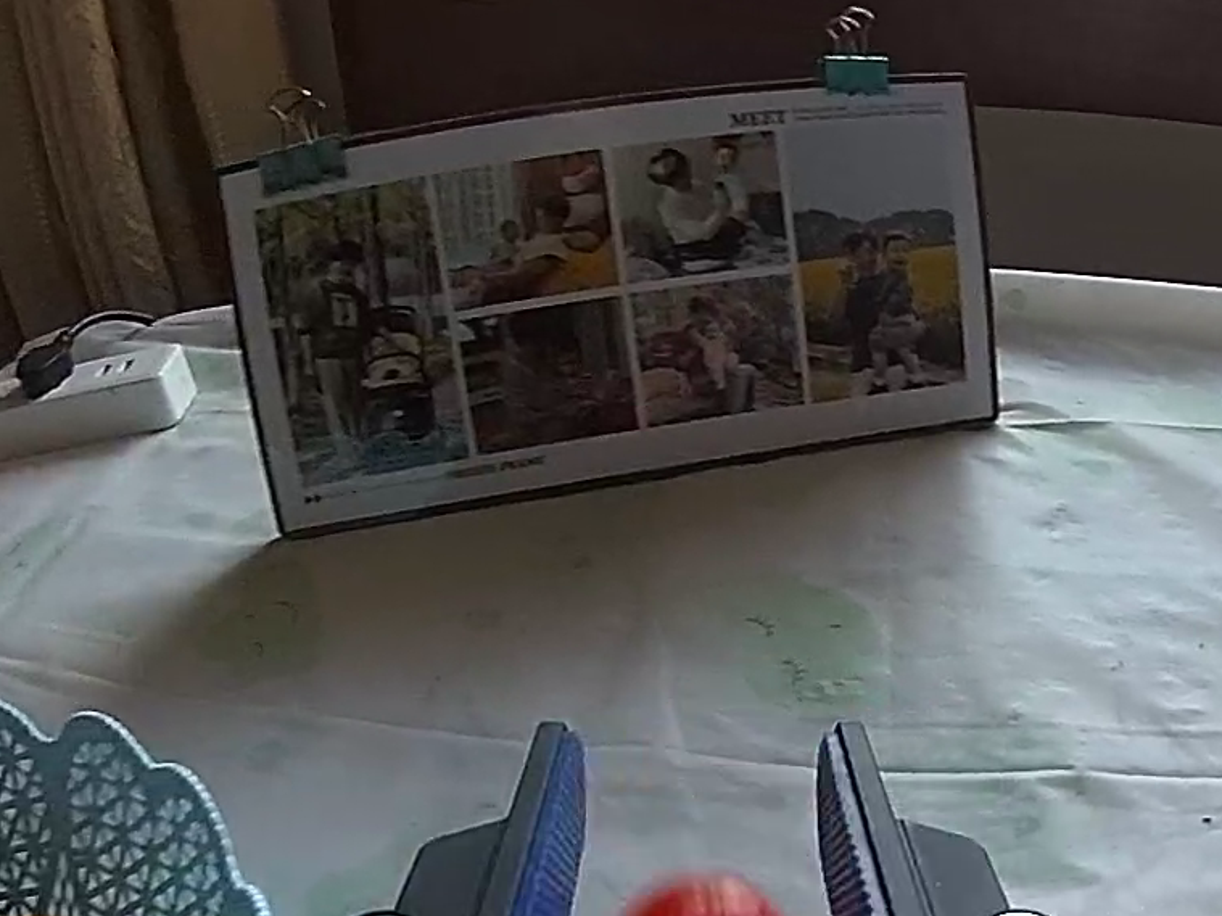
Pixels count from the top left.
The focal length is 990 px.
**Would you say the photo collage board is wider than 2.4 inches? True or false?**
True.

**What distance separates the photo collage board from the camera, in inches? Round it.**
14 inches.

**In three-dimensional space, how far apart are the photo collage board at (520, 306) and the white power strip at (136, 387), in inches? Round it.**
9 inches.

